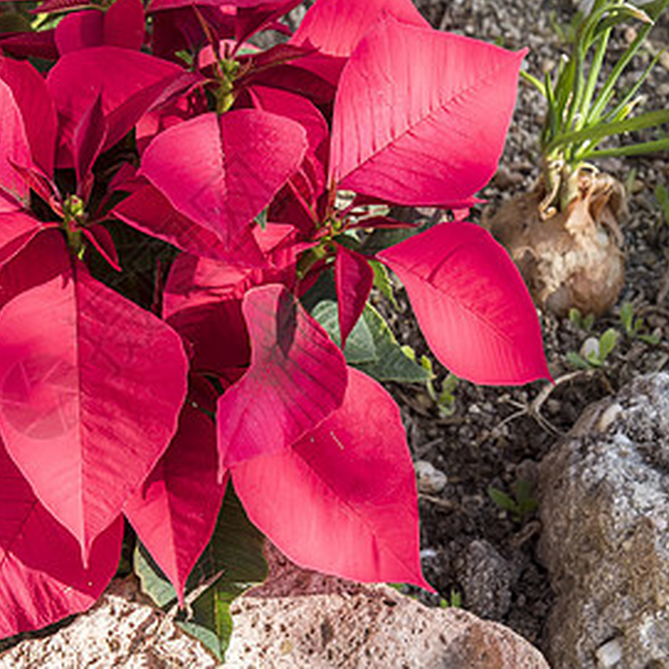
Width of the green leaf at pixel (213,578) greater than 100 millimeters? Reply YES or NO.
NO.
From this vantage point, how far off is the red leaf at pixel (85,396), in mm?
714 millimeters.
